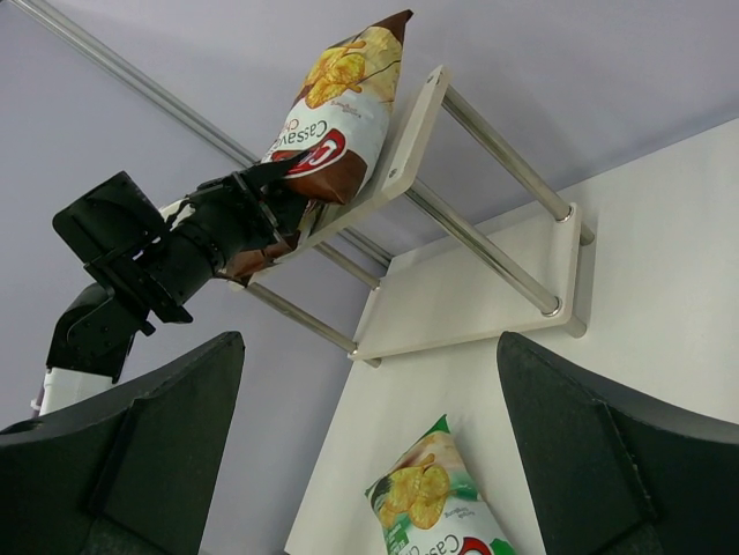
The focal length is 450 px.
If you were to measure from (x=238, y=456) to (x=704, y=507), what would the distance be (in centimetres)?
96.2

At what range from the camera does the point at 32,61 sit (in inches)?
32.42

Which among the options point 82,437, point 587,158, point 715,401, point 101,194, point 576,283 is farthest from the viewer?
point 587,158

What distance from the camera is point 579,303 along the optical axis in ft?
2.094

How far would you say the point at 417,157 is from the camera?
469 millimetres

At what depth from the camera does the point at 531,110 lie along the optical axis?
0.701 metres

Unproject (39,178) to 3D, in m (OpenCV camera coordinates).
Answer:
(-0.597, -0.185, 0.799)

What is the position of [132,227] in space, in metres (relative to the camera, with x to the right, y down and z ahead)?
(-0.203, -0.046, 0.378)

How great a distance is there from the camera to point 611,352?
0.559m

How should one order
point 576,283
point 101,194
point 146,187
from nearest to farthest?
1. point 101,194
2. point 576,283
3. point 146,187

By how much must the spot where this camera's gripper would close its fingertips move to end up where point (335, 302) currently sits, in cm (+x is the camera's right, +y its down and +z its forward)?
(-9.2, 2.9, 95.6)

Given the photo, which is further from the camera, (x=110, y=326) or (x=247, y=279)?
(x=247, y=279)

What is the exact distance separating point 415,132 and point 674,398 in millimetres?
395

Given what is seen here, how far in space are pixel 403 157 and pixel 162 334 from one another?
63.4cm

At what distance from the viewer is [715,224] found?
0.541 meters

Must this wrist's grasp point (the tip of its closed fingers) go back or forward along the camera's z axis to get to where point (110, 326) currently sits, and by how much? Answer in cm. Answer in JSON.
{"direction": "forward", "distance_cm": 22.6}

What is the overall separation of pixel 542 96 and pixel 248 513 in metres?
0.926

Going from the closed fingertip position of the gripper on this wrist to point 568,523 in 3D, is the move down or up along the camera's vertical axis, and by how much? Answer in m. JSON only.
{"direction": "down", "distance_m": 0.033}

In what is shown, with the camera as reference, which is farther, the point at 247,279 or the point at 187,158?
the point at 187,158

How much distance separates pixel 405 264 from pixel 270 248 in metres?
0.569

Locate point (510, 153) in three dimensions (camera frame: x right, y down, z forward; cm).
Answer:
(18.0, -17.0, 59.2)

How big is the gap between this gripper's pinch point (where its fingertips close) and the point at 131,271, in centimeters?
30.5

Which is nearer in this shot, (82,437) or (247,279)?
(82,437)

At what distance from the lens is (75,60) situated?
2.835 feet

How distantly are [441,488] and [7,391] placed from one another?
0.700 metres

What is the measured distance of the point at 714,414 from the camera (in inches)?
17.29

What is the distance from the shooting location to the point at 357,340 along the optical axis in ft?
3.137
